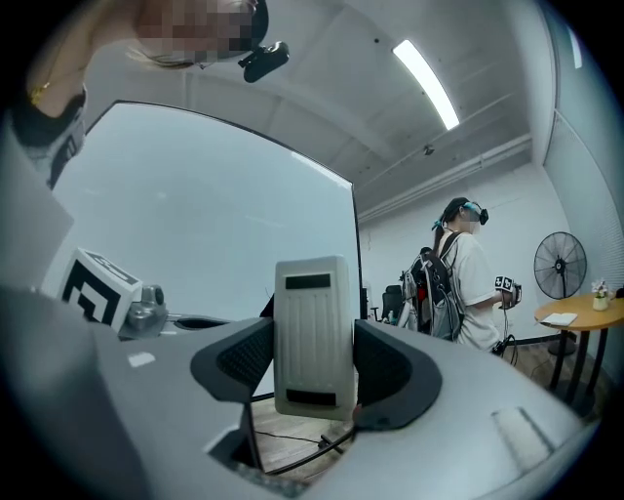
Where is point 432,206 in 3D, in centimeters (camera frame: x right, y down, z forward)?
(218.9, -76.4, 220.2)

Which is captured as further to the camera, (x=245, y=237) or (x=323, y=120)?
(x=323, y=120)

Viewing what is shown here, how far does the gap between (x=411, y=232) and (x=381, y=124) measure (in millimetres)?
1965

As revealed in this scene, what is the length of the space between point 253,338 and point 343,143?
2865 millimetres

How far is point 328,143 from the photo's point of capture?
222.0cm

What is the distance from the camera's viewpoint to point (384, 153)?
2.147m

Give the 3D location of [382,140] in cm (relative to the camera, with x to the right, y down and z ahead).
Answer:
(114.5, -176.4, 195.2)

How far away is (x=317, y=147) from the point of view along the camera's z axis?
234.1 cm

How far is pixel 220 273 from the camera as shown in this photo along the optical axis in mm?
431

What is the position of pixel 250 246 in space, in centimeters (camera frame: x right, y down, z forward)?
(-22.2, -0.7, 50.2)

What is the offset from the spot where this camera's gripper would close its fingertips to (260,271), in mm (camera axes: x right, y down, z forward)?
(-176, 31, 398)

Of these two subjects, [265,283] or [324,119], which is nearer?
[265,283]

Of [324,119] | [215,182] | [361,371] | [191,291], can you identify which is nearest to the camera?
[361,371]

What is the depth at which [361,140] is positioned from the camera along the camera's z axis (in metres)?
2.043

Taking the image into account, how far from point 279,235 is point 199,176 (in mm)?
381

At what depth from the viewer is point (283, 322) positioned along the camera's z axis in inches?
3.55

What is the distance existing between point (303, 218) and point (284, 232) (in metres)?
0.131

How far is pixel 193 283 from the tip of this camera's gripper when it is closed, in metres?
0.456

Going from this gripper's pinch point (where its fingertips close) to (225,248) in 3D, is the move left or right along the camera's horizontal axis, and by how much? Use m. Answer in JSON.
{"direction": "left", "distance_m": 0.284}

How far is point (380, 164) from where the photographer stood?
2.368m

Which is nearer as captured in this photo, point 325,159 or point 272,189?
point 272,189

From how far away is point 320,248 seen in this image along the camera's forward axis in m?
0.691

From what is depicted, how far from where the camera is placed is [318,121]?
6.247 ft

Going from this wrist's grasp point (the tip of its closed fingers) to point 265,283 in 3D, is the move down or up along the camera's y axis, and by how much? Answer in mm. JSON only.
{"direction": "down", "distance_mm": 73}

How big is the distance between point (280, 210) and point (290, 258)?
0.205m

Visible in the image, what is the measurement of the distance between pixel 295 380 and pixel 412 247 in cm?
306.5

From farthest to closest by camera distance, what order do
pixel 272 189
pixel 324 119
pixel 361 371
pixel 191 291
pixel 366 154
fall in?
pixel 366 154 > pixel 324 119 > pixel 272 189 > pixel 191 291 > pixel 361 371
